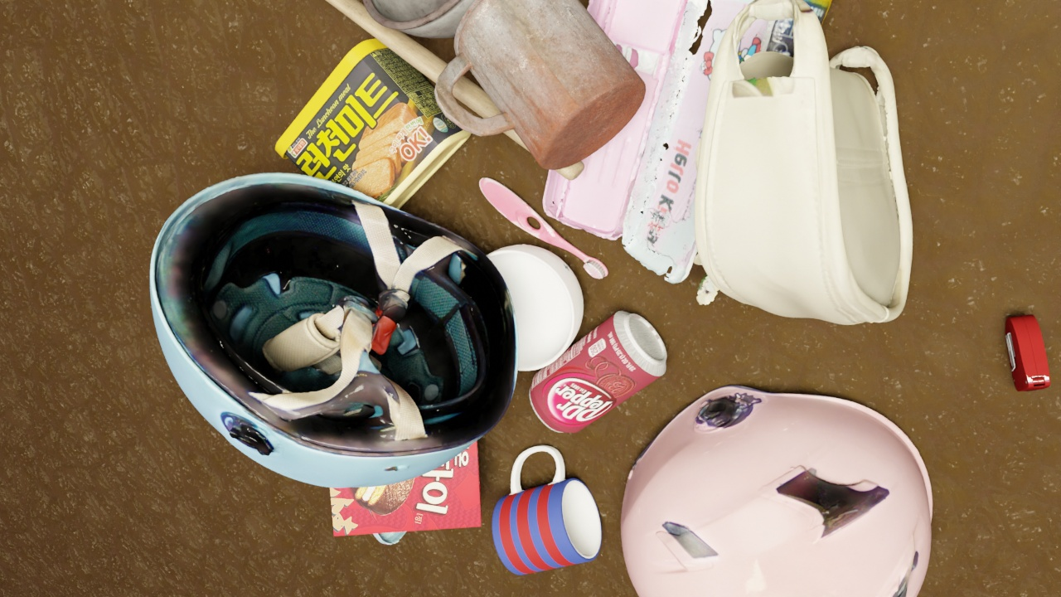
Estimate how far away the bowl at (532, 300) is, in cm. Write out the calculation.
Opposite edges: (516, 244), (547, 365)
Real size ≈ 10.7 cm
Size in the image = √((547 - 516)² + (365 - 244)²) = 125 px
Focal length ≈ 760 px
Depth = focal length · real size / size in the image = 760 · 10.7 / 125 = 65.1 cm
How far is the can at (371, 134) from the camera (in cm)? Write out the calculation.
Opposite edges: (399, 56), (305, 174)
Real size ≈ 12.6 cm
Size in the image = √((399 - 305)² + (174 - 56)²) = 151 px
Depth = focal length · real size / size in the image = 760 · 12.6 / 151 = 63.4 cm
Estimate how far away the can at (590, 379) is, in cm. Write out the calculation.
Opposite edges: (536, 415), (656, 330)
Real size ≈ 12.5 cm
Size in the image = √((656 - 536)² + (415 - 330)²) = 147 px
Depth = focal length · real size / size in the image = 760 · 12.5 / 147 = 64.6 cm
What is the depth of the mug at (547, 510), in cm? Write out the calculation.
Opposite edges: (544, 445), (544, 571)
Real size ≈ 11.9 cm
Size in the image = 571 - 445 = 126 px
Depth = focal length · real size / size in the image = 760 · 11.9 / 126 = 71.8 cm
